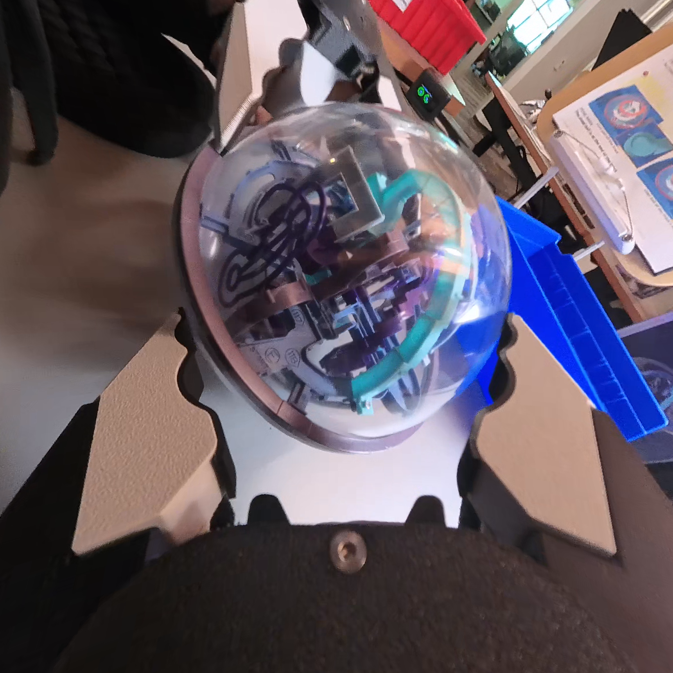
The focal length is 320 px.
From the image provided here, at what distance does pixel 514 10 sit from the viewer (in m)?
4.103

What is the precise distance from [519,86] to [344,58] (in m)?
5.579

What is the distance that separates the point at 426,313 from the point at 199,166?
0.103 metres

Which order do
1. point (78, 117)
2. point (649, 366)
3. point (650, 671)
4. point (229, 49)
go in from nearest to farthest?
1. point (650, 671)
2. point (229, 49)
3. point (78, 117)
4. point (649, 366)

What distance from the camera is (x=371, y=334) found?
0.363 feet

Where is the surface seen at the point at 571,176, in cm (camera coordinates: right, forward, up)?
(35.1, 44.9, 23.8)

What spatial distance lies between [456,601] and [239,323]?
0.094 metres

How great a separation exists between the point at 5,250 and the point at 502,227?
231 mm

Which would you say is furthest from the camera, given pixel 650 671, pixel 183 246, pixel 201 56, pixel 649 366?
pixel 649 366

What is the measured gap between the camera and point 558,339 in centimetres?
27.4

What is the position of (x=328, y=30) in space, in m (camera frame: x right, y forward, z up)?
(-0.004, 0.174, 0.171)

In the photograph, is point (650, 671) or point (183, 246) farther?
point (183, 246)

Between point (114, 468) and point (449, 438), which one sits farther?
point (449, 438)

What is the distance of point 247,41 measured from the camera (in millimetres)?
129

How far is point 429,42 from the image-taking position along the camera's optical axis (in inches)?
26.30

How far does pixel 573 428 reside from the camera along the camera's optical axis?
7.3 cm

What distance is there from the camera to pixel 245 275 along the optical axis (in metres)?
0.113

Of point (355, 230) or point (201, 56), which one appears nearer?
point (355, 230)

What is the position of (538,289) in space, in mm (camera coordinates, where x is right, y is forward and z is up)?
(190, 286, 44)

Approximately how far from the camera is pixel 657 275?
1.287 ft

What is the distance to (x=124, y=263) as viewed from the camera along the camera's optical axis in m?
0.187

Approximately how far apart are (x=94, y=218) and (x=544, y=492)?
243mm

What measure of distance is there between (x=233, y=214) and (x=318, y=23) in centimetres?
14.1
